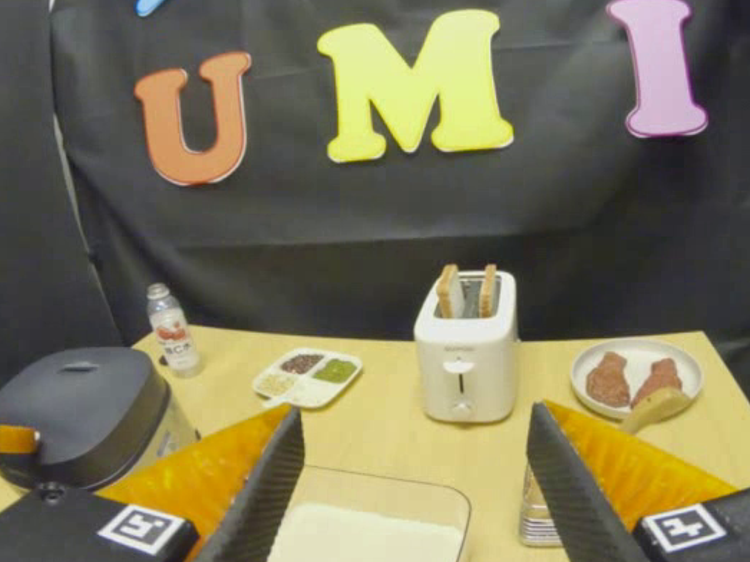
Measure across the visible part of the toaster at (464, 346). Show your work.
True span ≈ 12.3 cm
Edge pixels: (416, 346), (515, 346)
Span in the image = 515 - 416 = 99 px
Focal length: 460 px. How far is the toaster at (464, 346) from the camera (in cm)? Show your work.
Distance = focal length · true span / span in the image = 460 · 12.3 / 99 = 57.2 cm
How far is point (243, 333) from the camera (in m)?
0.929
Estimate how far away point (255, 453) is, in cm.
11.0
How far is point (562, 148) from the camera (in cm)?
80.8
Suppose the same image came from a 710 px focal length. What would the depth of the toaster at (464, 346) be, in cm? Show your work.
Distance = focal length · true span / span in the image = 710 · 12.3 / 99 = 88.2 cm
